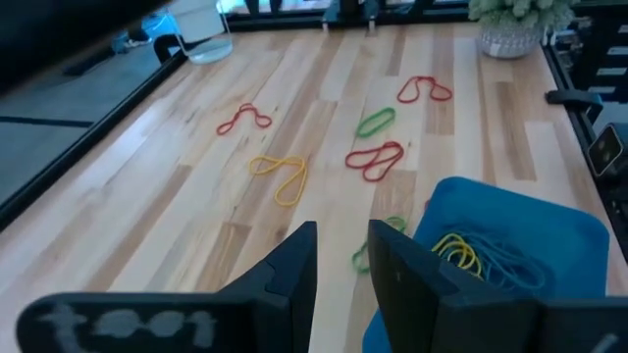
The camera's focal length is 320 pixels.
**Question:** How do point [537, 123] and point [495, 16] compare, which is closer to the camera?
**Answer:** point [537, 123]

**Question:** How far into the scene is point [32, 323], counting from the camera? Roughly is fine.
**Answer:** roughly 0.04 meters

**Question:** Point [54, 119] vs point [462, 188], which is nearer the lens?
**Answer:** point [462, 188]

**Question:** Determine the distance from point [265, 49] to point [463, 128]. Roughly is fine.
**Answer:** roughly 0.48 meters

**Question:** What distance separates point [463, 128] from the camera? Roughly is fine.
**Answer:** roughly 0.44 meters

